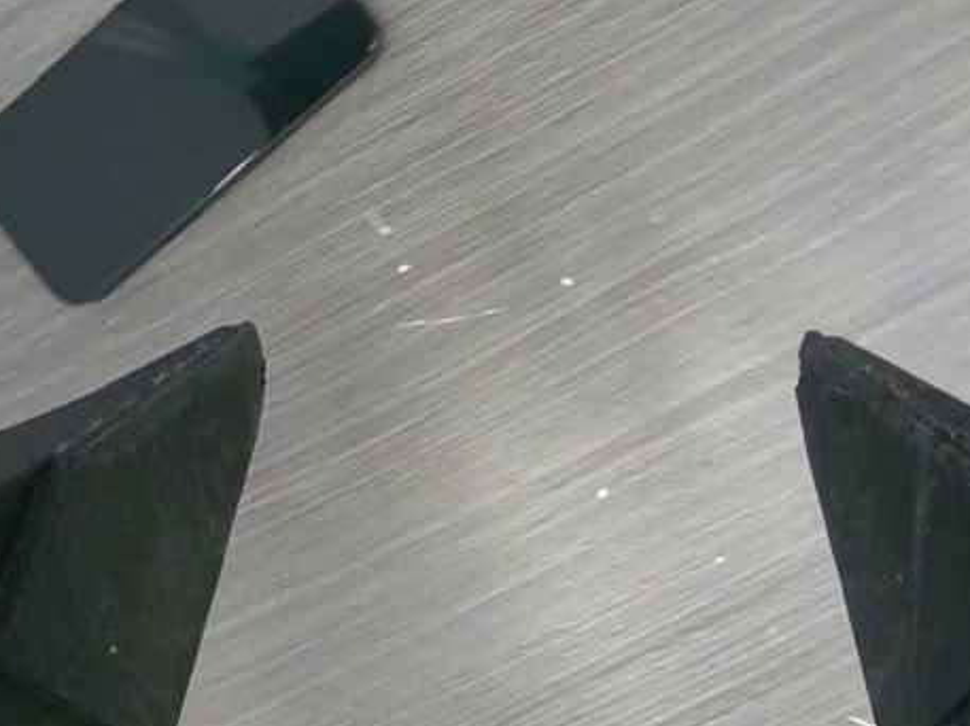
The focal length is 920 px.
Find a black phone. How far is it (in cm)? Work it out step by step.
Position in the image: (175, 94)
Endpoints: (101, 22), (237, 176)
Apparent size = √((237 − 101)² + (176 − 22)²) = 205 px
Real size ≈ 7.1 cm
Depth = focal length × real size / apparent size = 920 × 7.1 / 205 = 31.9 cm
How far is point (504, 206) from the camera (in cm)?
31.2
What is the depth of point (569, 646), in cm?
31.6
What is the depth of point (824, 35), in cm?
30.4
